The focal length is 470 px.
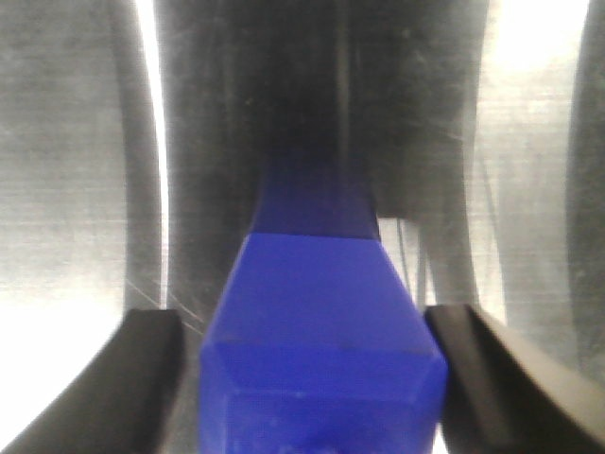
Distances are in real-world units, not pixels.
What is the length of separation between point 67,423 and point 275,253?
2.66 inches

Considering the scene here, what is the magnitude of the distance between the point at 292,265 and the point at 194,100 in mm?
61

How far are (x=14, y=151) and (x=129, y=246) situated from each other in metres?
0.045

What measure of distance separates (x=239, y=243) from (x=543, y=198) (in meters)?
0.099

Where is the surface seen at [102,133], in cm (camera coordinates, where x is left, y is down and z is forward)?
(6.1, -2.4, 14.6)

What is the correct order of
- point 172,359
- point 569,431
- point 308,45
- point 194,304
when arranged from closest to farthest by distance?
point 569,431 → point 172,359 → point 308,45 → point 194,304

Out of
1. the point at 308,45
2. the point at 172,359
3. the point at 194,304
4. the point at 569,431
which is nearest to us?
the point at 569,431

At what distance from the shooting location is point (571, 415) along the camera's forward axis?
6.8cm

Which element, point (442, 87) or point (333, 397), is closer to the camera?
point (333, 397)

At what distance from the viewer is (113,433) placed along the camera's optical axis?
0.072 meters

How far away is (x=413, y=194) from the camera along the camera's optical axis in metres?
0.152

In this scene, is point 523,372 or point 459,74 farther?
point 459,74

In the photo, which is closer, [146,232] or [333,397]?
[333,397]

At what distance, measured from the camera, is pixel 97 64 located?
141mm

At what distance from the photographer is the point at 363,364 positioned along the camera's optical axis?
0.261 ft

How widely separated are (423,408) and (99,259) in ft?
0.385

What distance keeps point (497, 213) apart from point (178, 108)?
10.7 centimetres

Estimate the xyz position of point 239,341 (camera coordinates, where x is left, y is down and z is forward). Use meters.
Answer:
(0.010, 0.023, 0.081)

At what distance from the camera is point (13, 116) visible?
14.5 cm

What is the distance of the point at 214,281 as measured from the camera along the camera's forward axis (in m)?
0.159

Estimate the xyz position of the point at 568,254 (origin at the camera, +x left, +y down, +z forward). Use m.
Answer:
(-0.089, 0.014, 0.156)

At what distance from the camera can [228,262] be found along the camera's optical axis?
0.518 feet

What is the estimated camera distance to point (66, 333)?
163 millimetres
